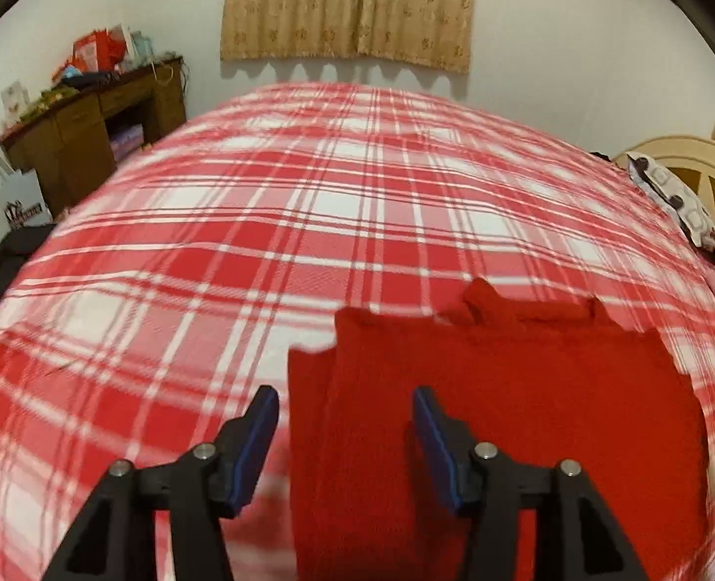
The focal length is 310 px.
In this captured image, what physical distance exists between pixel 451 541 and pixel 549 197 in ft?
1.655

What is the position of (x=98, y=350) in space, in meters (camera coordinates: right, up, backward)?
(-0.181, -0.037, -0.151)

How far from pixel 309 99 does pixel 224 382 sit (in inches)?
29.78

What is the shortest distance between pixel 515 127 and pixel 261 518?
114.5cm

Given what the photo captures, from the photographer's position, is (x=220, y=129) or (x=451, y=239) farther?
(x=220, y=129)

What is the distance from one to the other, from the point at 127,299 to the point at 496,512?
25.0 cm

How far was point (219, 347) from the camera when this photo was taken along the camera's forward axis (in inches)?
6.92

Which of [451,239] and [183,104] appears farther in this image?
[183,104]

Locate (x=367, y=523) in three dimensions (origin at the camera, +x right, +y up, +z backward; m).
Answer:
(0.005, -0.087, -0.089)

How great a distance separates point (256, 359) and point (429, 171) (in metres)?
0.336

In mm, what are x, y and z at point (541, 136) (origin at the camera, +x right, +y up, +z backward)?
(648, 553, -824)

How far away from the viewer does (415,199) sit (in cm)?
32.4

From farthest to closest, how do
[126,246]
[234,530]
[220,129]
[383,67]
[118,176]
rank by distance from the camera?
1. [383,67]
2. [220,129]
3. [118,176]
4. [126,246]
5. [234,530]

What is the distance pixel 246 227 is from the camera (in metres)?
0.253

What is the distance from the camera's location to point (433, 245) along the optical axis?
0.885ft

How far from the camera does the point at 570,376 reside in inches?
6.78

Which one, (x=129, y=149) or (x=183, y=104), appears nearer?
(x=129, y=149)

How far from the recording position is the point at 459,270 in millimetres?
250

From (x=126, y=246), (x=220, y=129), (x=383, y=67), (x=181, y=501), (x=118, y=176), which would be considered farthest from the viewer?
(x=383, y=67)

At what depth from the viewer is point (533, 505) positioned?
54mm

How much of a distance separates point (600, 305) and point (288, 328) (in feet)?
0.938

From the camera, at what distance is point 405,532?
0.287 feet

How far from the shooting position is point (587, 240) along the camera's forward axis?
13.24 inches
